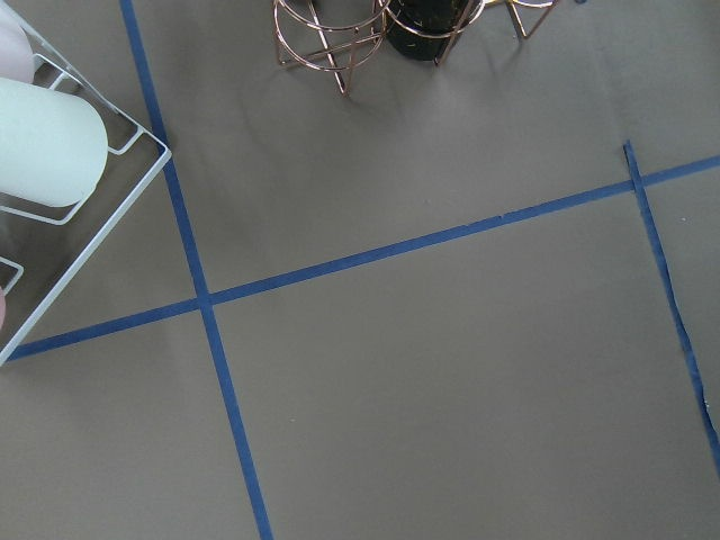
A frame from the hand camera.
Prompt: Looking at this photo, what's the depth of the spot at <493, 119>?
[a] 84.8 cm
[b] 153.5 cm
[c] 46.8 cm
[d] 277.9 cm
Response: c

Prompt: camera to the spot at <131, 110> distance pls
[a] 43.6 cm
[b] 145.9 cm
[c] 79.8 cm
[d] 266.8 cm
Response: a

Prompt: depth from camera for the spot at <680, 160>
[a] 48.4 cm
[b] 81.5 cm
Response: a

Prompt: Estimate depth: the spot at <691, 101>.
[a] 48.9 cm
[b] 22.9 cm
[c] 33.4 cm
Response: a

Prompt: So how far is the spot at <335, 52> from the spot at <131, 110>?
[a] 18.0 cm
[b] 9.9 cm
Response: a

